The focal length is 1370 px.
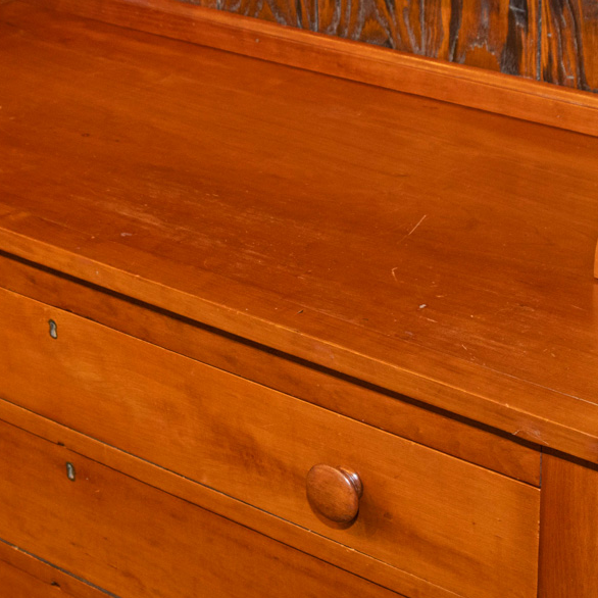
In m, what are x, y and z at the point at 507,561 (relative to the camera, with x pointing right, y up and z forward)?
(0.18, -0.22, 1.17)

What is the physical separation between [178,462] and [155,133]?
0.41 metres

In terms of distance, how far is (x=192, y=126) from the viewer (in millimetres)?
1600

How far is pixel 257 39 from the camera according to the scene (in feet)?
5.85

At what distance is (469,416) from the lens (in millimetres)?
1105

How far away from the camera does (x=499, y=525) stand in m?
1.15

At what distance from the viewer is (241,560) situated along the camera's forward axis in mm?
1398

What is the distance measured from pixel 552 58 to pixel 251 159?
14.4 inches

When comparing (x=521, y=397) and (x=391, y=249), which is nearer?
(x=521, y=397)

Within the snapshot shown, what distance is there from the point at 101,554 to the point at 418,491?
1.61 ft

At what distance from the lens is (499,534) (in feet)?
3.80

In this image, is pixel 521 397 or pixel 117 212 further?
pixel 117 212

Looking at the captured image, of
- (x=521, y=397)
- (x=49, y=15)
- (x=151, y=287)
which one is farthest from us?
(x=49, y=15)

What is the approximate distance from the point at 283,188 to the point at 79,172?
23cm

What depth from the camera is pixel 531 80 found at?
1578 mm

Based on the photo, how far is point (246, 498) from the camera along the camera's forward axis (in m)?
1.35

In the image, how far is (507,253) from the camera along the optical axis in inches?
51.3

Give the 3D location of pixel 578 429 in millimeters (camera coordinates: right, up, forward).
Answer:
(212, -99, 1044)

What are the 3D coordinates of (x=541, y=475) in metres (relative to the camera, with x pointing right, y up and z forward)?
(0.19, -0.14, 1.11)

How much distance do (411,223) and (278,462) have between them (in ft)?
0.89

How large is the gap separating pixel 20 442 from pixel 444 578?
56 cm

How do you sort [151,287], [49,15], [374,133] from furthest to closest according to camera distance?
[49,15], [374,133], [151,287]

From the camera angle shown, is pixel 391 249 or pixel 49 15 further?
pixel 49 15
